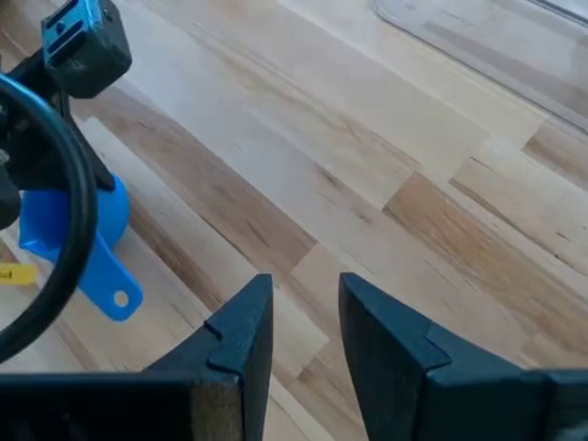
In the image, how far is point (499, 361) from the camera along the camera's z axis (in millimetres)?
63

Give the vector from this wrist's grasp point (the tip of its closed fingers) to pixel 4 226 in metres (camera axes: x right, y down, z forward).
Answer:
(-0.133, -0.016, 0.058)

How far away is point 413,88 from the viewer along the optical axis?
0.981 ft

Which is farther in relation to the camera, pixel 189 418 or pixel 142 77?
pixel 142 77

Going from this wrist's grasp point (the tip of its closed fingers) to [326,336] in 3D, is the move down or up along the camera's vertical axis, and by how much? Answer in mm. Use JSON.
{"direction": "down", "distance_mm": 58}

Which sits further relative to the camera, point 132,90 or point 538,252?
point 132,90

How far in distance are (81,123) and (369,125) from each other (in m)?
0.252

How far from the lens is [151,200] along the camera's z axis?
1.027ft

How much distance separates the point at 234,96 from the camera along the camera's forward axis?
32.4 cm

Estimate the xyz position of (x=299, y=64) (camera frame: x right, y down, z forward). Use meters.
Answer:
(0.004, -0.126, 0.321)

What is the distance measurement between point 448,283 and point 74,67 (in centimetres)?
24.5

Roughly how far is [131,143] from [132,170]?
2.5cm

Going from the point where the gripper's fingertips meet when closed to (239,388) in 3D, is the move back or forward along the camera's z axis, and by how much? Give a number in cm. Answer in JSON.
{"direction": "back", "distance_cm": 5.4}

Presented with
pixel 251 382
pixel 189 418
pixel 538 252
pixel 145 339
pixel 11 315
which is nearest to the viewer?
pixel 189 418

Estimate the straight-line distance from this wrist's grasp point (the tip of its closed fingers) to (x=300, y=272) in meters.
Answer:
0.170

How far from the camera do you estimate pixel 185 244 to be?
0.298m

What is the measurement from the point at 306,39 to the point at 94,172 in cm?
19.7

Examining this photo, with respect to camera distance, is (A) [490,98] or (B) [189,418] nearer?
(B) [189,418]

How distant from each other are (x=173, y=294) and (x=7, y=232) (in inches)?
6.69

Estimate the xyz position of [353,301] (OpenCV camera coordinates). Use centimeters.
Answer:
(1.3, 1.8, 9.0)

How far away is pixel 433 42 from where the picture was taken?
1.004 ft

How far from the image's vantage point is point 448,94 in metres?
0.293

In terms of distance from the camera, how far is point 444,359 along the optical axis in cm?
6.2

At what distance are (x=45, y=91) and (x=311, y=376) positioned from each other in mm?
226

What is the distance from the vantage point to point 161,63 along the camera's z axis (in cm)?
34.6

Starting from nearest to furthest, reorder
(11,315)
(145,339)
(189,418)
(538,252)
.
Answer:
(189,418) → (538,252) → (145,339) → (11,315)

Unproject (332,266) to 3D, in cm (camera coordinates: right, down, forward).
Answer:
(2.6, 3.2, 27.6)
